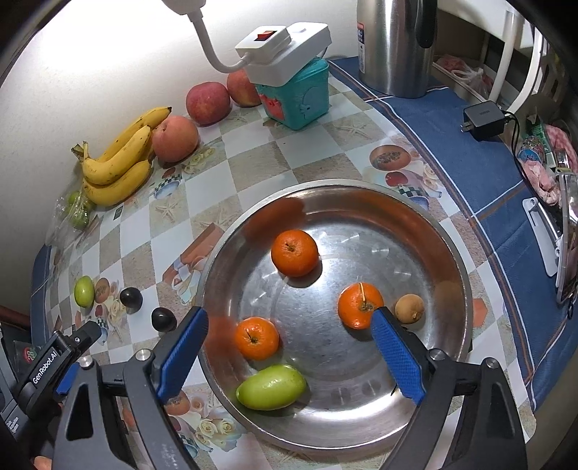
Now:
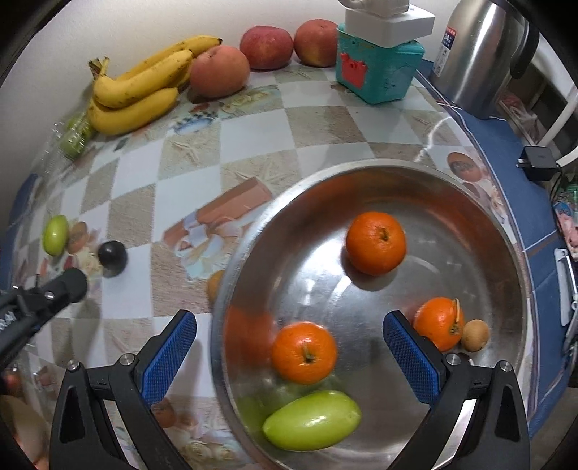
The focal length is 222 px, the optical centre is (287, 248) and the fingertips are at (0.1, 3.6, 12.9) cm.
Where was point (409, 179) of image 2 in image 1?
[320, 195]
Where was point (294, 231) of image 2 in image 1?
[239, 257]
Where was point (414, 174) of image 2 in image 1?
[321, 189]
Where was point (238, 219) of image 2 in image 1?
[207, 256]
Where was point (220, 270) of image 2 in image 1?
[195, 294]
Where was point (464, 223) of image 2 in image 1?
[383, 215]
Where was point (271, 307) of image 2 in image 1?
[233, 312]
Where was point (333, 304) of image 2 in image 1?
[276, 302]
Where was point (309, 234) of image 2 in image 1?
[252, 256]
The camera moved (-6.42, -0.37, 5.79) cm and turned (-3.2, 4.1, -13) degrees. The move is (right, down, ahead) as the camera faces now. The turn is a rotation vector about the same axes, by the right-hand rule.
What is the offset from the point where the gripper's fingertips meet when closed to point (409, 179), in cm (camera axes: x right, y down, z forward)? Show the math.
In image 1: (320, 195)
Lens distortion: too large to triangulate
Depth ≈ 13.7 cm
Right of the camera ≈ 8.7 cm
Down from the camera ≈ -5.0 cm
From the fingertips = (right, down, depth) - fingertips = (8.7, -5.0, 13.7) - (0.1, 3.6, 12.9) = (8.6, -8.6, 0.8) cm
If I closed now, would that point be between the fingertips? no
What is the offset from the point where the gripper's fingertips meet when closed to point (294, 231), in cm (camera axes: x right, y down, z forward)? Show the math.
In image 1: (239, 257)
Lens distortion: small
Without the rotation = (239, 257) rotated by (3.2, -4.1, 13) degrees = (223, 232)
Parallax in x = 223 - 294 = -71 px
Pixels from centre = 223 - 287 = -64 px
Depth = (focal length × move right - pixels from centre × move ahead) / parallax = (222 × (-6.42) - (-64) × 5.79) / (-71) = (-1425.24 - (-370.56)) / (-71) = -1054.68 / (-71) = 14.9 cm
Right of the camera = (x - centre x) × depth / focal length = (294 - 287) × 14.9 / 222 = 0.5 cm
Down from the camera = (y - centre y) × depth / focal length = (231 - 248) × 14.9 / 222 = -1.1 cm
From the fingertips = (right, down, depth) - fingertips = (0.5, -1.1, 14.9) - (0.1, 3.6, 12.9) = (0.4, -4.7, 2.0) cm
If I closed now, would that point be between the fingertips? no
